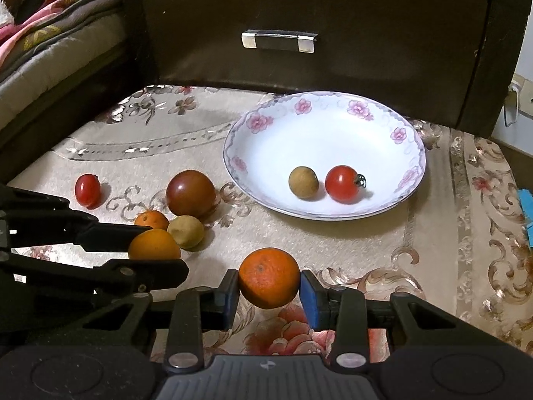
<question>Is it accurate to tell a viewer of this photo that the tan longan sits on the left side of the orange at x=152, y=246?</question>
<answer>no</answer>
<question>If someone named the wrong side of the red cherry tomato at x=88, y=190 for the dark red tomato at x=191, y=192 from the camera's view, which side would the error say: right or left?</question>
<answer>left</answer>
<question>If the mandarin at x=269, y=277 gets picked up only if it is not farther from the camera than the red cherry tomato at x=88, y=190, does the mandarin at x=269, y=277 get picked up?</question>
<answer>yes</answer>
<question>Answer false or true: the red cherry tomato at x=88, y=190 is to the left of the dark red tomato at x=191, y=192.</question>
<answer>true</answer>
<question>After a horizontal flip of the picture, which one should I tell a viewer is the rightmost, the orange at x=152, y=246 or the tan longan?</question>
<answer>the orange</answer>
